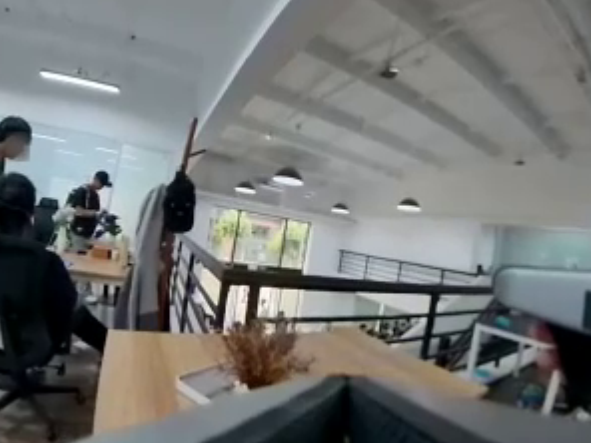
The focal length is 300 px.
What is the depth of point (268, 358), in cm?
62.8
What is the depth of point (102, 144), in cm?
430.4
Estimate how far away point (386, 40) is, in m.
3.219
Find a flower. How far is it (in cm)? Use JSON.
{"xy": [264, 352], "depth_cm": 62.8}
